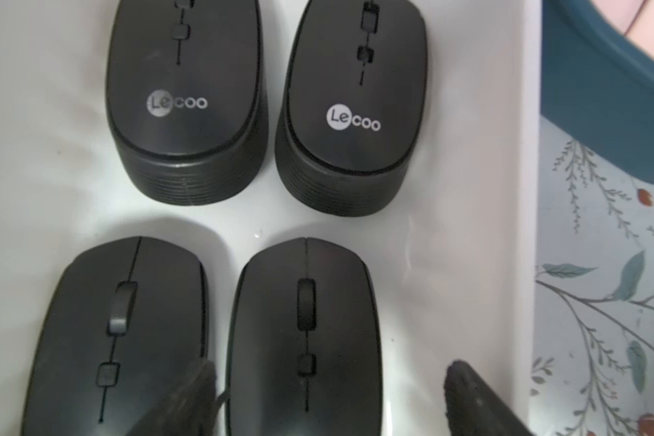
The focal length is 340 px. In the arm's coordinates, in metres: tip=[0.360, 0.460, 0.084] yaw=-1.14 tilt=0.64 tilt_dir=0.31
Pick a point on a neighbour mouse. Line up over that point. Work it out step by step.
Neighbour mouse: pixel (113, 338)
Where the gripper would land: (324, 352)
Error right in the image ~ -0.074 m
Error up in the image ~ 0.007 m
Image right, in the arm's axes = (cos(yaw), sin(yaw)) = (cos(-1.14), sin(-1.14)) = (0.418, -0.909)
Image up, in the arm's axes = (-sin(yaw), cos(yaw)) = (0.909, 0.418)
Move = error right * image right + error up * image up = -0.074 * (0.418, -0.909) + 0.007 * (0.909, 0.418) = (-0.025, 0.070) m
Goal = tip + move = (0.360, 0.460) + (-0.025, 0.070) = (0.335, 0.530) m
Distance to move = sqrt((-0.025)**2 + 0.070**2) = 0.074 m
Lined up before the move (within 0.02 m)? 0.074 >= 0.02, so no
